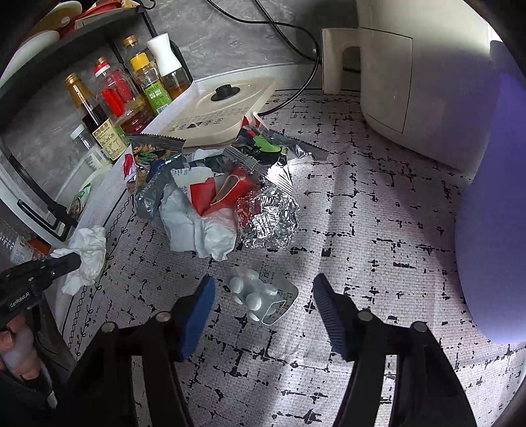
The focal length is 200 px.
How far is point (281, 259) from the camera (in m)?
0.154
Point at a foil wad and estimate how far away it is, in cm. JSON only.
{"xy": [265, 214], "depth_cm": 13.6}
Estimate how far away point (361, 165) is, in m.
0.185
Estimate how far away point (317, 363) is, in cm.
10.6
